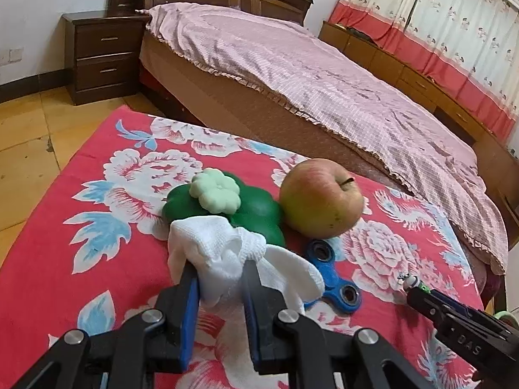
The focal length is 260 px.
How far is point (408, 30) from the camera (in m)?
2.002
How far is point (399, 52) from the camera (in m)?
2.179
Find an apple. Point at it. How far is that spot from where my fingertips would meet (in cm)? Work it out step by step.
Where the fingertips would meet: pixel (223, 268), depth ~ 13.1 cm
Apple: pixel (320, 195), depth ~ 18.9 cm
Forward = object depth - fingertip depth = 18.9 - 13.1 = 5.8 cm
Right of the fingertips ~ 7.3 cm
Down from the fingertips ~ -3.8 cm
Distance = sqrt(forward**2 + right**2 + down**2) = sqrt(5.8**2 + 7.3**2 + (-3.8)**2) = 10.1 cm
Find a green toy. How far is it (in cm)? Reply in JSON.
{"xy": [259, 212], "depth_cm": 19.8}
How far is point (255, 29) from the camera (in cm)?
135.6
